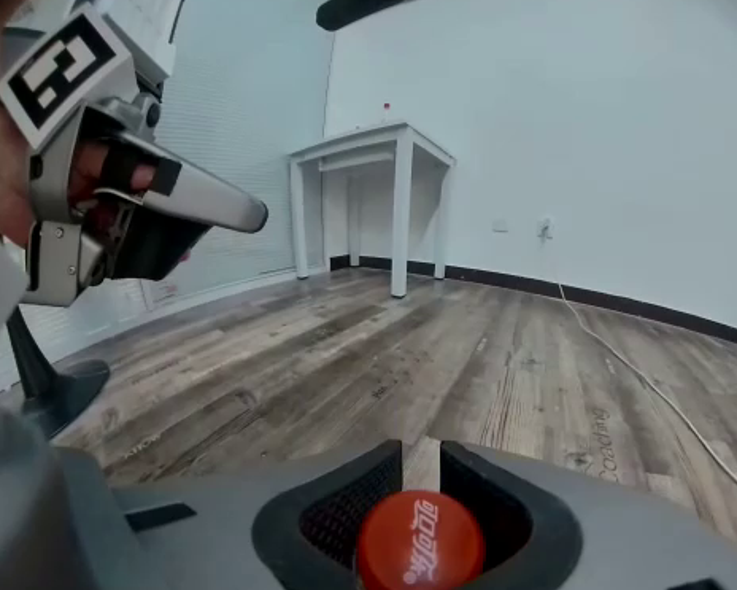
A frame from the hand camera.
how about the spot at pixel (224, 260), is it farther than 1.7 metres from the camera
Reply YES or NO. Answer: NO.
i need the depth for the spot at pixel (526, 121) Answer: Approx. 0.991 metres.
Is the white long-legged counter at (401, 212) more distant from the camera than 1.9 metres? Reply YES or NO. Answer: NO.
